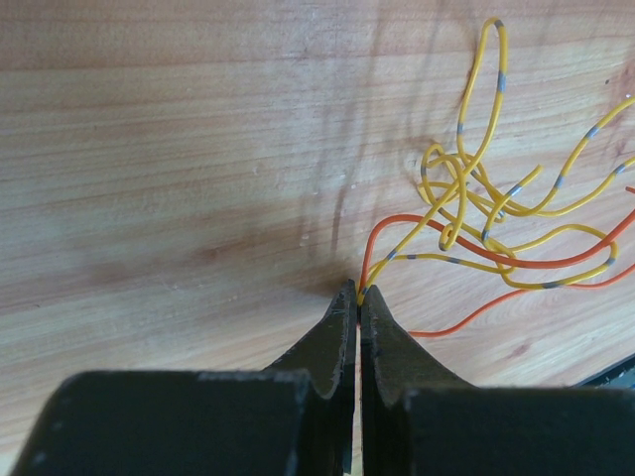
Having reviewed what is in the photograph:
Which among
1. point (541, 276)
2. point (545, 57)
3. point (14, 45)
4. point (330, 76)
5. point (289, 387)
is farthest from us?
point (541, 276)

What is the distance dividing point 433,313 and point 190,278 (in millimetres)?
110

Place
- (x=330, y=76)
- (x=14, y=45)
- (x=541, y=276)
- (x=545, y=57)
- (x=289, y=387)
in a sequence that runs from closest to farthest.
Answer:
(x=289, y=387), (x=14, y=45), (x=330, y=76), (x=545, y=57), (x=541, y=276)

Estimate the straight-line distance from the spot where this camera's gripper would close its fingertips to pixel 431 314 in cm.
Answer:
5.3

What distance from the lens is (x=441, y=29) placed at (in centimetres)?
10.4

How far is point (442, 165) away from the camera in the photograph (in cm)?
13.3

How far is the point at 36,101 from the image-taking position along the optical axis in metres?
0.083

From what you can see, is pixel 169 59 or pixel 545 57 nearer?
pixel 169 59

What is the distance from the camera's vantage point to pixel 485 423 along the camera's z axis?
0.029 metres

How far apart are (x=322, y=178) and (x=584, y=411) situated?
9.5cm

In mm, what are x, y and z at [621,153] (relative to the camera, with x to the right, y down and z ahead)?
(130, -36, 169)

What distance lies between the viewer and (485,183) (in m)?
0.139

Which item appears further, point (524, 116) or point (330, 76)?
point (524, 116)

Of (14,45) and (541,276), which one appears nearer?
(14,45)

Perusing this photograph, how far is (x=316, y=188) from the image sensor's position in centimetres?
11.9

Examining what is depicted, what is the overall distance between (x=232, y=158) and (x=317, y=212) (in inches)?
1.22

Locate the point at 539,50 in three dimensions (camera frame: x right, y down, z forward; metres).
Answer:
(0.065, -0.055, 0.119)

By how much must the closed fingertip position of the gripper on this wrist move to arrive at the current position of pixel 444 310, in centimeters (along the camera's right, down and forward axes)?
(4.3, 1.4, 3.9)

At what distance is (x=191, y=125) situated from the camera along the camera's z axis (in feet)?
0.314

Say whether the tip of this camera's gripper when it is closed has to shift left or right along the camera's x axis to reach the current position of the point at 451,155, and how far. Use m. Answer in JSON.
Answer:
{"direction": "right", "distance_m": 0.027}

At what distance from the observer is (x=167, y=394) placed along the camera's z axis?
33 mm

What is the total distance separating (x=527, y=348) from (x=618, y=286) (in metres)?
0.076

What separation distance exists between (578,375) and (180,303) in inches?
14.54

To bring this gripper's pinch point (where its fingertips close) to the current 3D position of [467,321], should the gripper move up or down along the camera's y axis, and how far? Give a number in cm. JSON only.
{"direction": "down", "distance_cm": 2.2}

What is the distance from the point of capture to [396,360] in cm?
8.1

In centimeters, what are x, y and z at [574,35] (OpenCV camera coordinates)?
(7.7, -6.1, 12.1)

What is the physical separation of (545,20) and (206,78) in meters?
0.094
